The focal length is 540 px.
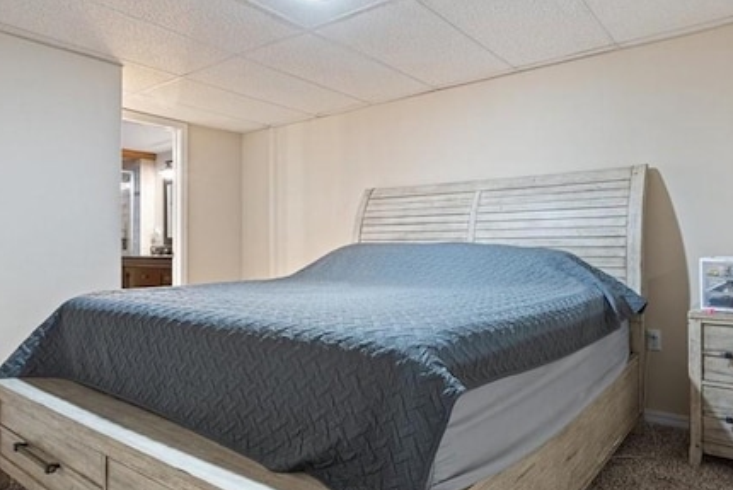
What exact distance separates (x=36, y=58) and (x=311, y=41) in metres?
1.48

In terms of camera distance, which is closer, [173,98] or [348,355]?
[348,355]

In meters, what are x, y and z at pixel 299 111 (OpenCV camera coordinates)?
(-0.52, -1.03, 4.28)

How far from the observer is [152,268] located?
534 centimetres

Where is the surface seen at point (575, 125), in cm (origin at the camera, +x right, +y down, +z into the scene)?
(120, -68, 310)

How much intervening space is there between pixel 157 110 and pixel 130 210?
8.69 ft

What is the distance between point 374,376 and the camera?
1.12m

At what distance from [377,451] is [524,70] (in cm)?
279

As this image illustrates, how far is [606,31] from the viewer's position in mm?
2717

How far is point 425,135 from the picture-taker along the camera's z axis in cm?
377

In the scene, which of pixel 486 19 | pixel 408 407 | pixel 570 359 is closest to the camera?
pixel 408 407

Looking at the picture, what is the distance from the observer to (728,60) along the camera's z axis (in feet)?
8.62

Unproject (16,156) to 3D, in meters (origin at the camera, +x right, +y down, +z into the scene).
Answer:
(-1.83, -0.46, 2.93)

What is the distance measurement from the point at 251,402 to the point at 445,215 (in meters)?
2.29

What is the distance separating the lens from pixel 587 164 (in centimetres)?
305

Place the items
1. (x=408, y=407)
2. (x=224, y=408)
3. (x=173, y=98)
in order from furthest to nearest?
(x=173, y=98) > (x=224, y=408) > (x=408, y=407)

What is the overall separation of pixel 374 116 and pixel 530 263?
1.95 m

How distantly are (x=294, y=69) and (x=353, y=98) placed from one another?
659 millimetres

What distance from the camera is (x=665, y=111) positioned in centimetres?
280

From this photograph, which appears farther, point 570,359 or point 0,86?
point 0,86

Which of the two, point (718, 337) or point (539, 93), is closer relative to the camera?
point (718, 337)

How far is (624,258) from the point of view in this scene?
2.70 metres

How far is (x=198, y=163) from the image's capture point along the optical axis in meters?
4.80
